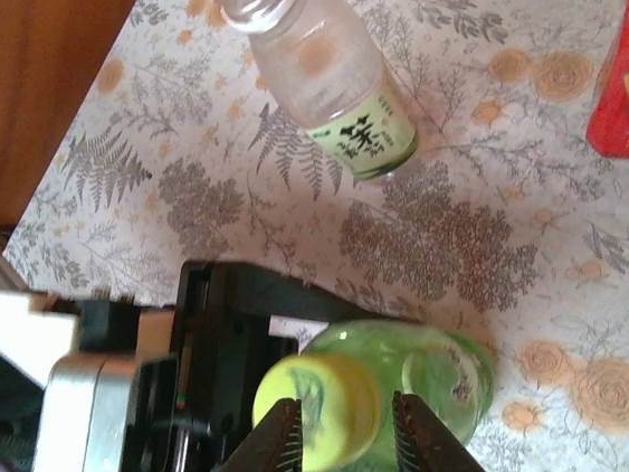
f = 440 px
Say whether I should move up or down, in my camera's view, to point at the labelled bottle located at (320, 60).
up

The labelled bottle located at (320, 60) right of the gripper?
nope

Across and up/down, how far is the green label located at (372, 138) from where the TCP is pointing (cm)? No need to be exact. Digits only. Use signs: + is right and up.
[2, 2]

The white cap located at (253, 16) or the yellow-green cap located at (337, 390): which one is nearer the fingertips?
yellow-green cap

What depth does the camera see the labelled bottle located at (320, 60) at (cm)? No need to be exact. Digits only.
21

